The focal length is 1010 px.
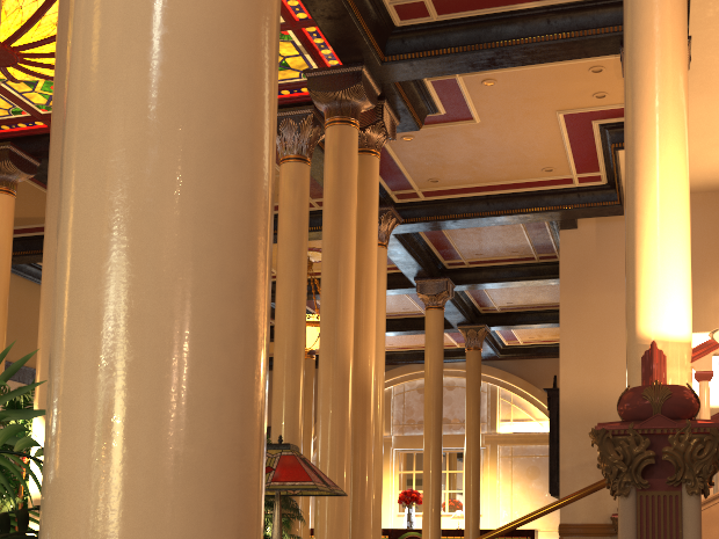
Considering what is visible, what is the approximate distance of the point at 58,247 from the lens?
1.63 meters

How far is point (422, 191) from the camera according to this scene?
15.3 meters

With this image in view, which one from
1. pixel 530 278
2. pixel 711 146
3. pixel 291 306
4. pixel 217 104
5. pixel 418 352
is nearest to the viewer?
pixel 217 104

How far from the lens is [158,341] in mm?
1493

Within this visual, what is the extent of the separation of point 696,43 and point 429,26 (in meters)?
2.94

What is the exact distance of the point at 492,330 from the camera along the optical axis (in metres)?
24.4

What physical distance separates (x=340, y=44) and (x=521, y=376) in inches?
699

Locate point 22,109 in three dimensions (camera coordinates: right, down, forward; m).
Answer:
(-4.08, -1.89, 12.65)

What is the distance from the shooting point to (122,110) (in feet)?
5.22

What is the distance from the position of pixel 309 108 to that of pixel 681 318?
7004 millimetres

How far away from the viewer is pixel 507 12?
1034cm

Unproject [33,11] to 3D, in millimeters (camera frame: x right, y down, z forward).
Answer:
(-2942, -2270, 9519)

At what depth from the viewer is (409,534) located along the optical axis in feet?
77.2

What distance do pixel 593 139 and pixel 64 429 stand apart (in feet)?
41.0

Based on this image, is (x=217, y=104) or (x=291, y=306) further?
(x=291, y=306)

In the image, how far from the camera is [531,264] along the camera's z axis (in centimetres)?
1879

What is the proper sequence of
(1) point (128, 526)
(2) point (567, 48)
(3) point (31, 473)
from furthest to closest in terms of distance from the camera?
(2) point (567, 48), (3) point (31, 473), (1) point (128, 526)

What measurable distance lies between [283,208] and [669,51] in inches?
253

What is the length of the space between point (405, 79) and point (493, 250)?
24.6 feet

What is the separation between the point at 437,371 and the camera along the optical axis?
60.4ft

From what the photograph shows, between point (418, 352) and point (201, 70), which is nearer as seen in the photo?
point (201, 70)

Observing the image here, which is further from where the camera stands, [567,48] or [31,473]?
[567,48]

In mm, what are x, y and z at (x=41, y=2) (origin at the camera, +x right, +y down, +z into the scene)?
(-2849, -2324, 9459)
